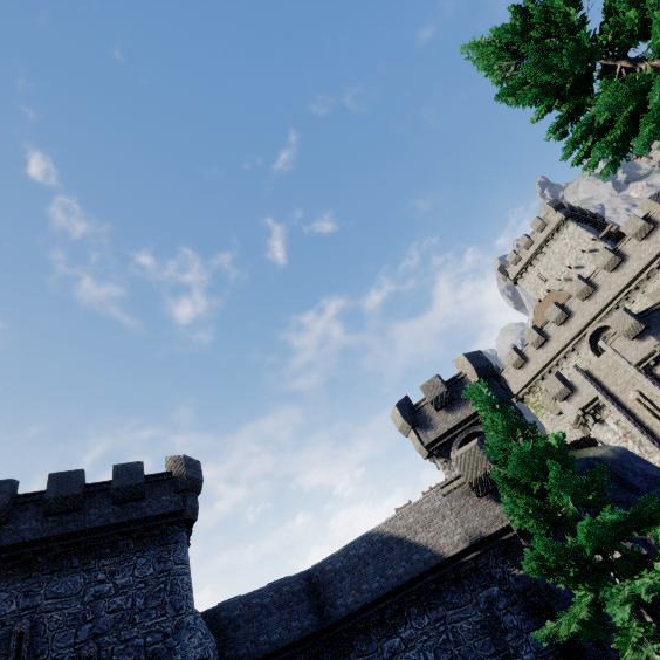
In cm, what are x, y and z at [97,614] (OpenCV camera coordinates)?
(-915, 1126, 1444)

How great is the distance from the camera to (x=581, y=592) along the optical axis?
31.8 feet

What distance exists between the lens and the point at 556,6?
34.4 ft

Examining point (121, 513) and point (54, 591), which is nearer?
point (54, 591)

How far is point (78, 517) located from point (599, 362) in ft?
114

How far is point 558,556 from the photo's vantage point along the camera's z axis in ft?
30.4

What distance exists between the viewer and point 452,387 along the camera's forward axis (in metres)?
22.7

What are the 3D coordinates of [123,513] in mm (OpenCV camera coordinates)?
(-9486, 8463, 16974)

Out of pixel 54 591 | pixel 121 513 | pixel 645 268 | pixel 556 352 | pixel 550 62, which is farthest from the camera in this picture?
pixel 556 352

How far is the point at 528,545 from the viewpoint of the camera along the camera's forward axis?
1427 centimetres

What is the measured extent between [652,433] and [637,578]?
23.1 m

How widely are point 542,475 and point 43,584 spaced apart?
61.8ft

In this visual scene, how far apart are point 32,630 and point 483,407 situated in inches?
719

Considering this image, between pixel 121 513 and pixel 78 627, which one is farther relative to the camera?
pixel 121 513

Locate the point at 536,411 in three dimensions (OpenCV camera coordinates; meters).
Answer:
(20.53, 8.19, 37.00)

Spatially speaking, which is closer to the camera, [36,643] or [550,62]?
[550,62]

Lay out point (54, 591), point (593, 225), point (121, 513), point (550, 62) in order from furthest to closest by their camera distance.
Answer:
point (593, 225) > point (121, 513) > point (54, 591) > point (550, 62)

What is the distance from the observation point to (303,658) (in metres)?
16.8

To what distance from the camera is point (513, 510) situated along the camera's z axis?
35.4ft

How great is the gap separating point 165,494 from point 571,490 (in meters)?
17.2

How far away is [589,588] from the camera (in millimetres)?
9617

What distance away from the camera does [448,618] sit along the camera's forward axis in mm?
15093

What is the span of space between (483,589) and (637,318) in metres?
22.1
